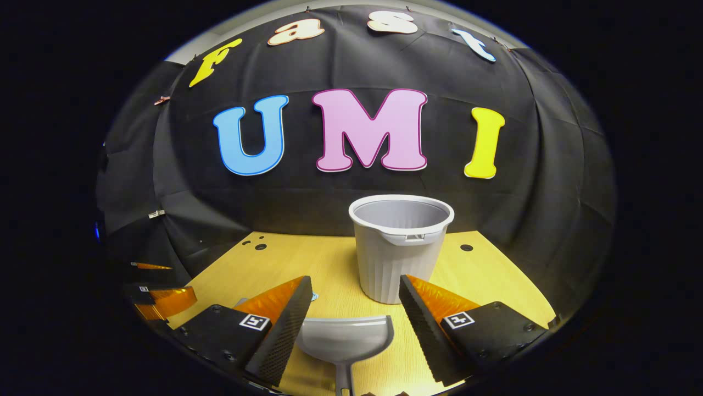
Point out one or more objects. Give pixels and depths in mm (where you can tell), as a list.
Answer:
- bin (399, 245): 248 mm
- dustpan (345, 338)
- bench (307, 264): 523 mm

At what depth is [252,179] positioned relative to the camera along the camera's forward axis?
595 mm

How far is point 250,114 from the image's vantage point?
1.579ft

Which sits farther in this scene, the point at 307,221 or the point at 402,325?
the point at 307,221

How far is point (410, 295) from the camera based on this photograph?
0.103m

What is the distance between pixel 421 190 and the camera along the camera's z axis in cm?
56.2

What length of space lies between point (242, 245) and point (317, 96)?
2.355ft

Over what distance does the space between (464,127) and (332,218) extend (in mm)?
606

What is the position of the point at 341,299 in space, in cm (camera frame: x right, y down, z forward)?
(-2.6, 27.0, 37.0)

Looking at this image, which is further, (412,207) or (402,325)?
(412,207)

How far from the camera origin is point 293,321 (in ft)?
0.266

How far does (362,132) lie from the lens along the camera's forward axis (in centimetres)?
49.8

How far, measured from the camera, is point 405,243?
0.245 meters

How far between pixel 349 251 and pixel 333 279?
157 mm

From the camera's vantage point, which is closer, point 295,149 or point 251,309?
point 251,309

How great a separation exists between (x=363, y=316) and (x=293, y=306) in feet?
1.030

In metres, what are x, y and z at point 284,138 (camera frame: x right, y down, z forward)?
(-0.233, -0.245, 0.529)

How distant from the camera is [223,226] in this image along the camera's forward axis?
65.5 centimetres
